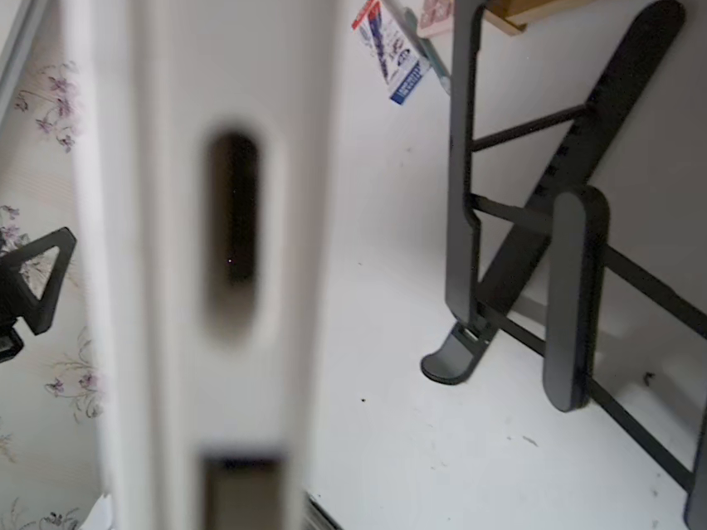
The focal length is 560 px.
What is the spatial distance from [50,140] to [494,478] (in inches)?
25.42

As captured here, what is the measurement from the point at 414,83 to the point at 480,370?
0.860ft

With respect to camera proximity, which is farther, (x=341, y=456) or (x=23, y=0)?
(x=23, y=0)

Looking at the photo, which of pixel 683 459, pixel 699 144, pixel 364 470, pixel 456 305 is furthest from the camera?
pixel 364 470

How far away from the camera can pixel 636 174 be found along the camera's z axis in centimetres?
35.5

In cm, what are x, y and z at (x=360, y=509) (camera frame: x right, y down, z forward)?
(-0.2, 16.7, 44.5)

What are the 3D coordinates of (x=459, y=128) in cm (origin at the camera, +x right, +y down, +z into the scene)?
(5.5, -7.4, 33.9)

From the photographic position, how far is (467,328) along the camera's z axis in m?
0.40

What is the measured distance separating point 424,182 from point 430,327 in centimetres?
11.7

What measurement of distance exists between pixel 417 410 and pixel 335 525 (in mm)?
113

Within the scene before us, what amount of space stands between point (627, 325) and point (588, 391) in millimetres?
39

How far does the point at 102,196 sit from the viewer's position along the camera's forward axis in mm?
45

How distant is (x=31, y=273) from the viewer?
1.292 ft

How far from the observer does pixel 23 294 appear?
1.206 ft

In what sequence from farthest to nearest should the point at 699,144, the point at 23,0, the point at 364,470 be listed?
the point at 23,0 > the point at 364,470 > the point at 699,144

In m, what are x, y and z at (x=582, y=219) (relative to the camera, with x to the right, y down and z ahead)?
(0.089, -0.020, 0.267)

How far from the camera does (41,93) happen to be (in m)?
0.67

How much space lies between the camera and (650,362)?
0.33m

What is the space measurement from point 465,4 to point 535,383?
8.01 inches

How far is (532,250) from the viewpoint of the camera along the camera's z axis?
1.271 ft

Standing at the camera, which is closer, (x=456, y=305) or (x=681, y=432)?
(x=681, y=432)

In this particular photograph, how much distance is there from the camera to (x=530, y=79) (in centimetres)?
43.2

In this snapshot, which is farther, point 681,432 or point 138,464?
point 681,432
